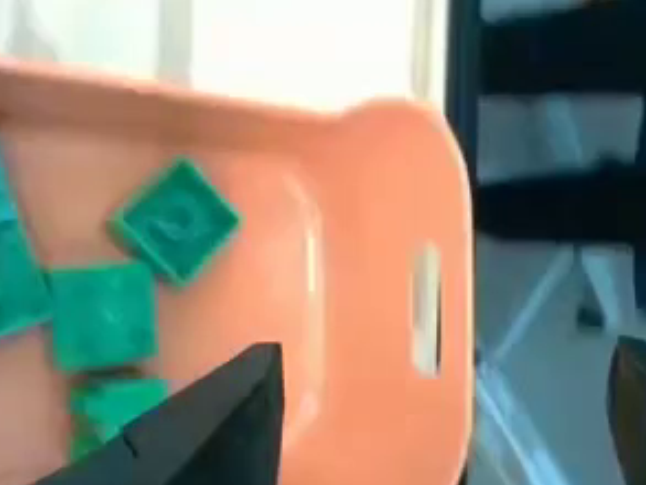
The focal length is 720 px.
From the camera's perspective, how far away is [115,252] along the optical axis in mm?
251

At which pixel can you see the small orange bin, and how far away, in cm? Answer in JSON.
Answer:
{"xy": [371, 225], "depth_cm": 27.0}

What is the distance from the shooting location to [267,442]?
3.74 inches

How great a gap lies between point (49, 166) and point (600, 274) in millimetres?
1462

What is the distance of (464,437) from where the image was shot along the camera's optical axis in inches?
9.07

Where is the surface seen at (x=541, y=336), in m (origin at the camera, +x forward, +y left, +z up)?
(1.449, -0.454, -0.194)

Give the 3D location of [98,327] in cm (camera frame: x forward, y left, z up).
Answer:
(23.3, 7.1, -2.7)

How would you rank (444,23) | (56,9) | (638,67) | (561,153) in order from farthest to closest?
1. (561,153)
2. (638,67)
3. (444,23)
4. (56,9)

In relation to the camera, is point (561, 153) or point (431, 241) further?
point (561, 153)

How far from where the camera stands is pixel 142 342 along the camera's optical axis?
240mm

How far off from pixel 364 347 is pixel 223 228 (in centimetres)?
7.0

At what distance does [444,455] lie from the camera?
233 millimetres

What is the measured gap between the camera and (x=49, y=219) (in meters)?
0.241

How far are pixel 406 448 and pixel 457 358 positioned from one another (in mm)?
37

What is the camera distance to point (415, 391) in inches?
9.85

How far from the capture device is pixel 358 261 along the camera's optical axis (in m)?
0.278

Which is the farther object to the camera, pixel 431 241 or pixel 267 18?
pixel 267 18

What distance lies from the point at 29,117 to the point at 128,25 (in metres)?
0.055
